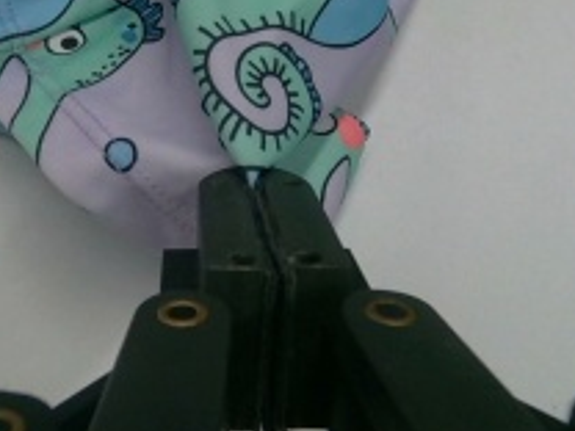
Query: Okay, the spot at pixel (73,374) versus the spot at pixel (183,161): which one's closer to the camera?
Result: The spot at pixel (183,161)
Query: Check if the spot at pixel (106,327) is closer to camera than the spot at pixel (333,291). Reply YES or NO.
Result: NO
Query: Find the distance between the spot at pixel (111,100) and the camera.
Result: 9.6 cm
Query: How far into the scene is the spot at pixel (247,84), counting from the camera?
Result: 9.6 cm
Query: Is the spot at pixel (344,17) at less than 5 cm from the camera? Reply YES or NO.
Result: NO
